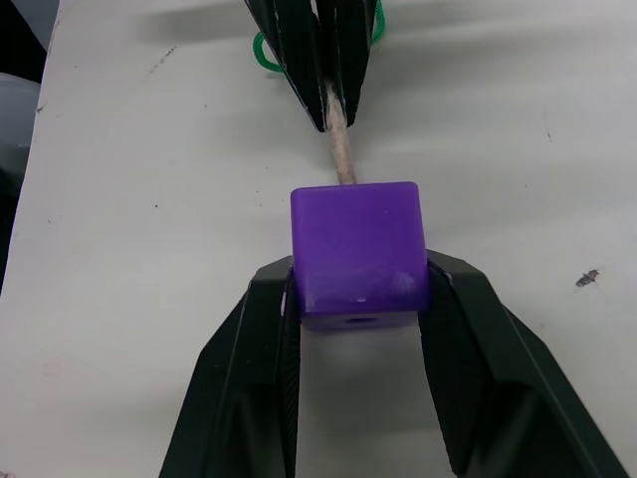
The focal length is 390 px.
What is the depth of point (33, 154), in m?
0.128
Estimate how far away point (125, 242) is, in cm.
11.4
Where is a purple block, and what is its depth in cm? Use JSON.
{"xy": [359, 253], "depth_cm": 8.2}
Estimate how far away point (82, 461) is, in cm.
9.3
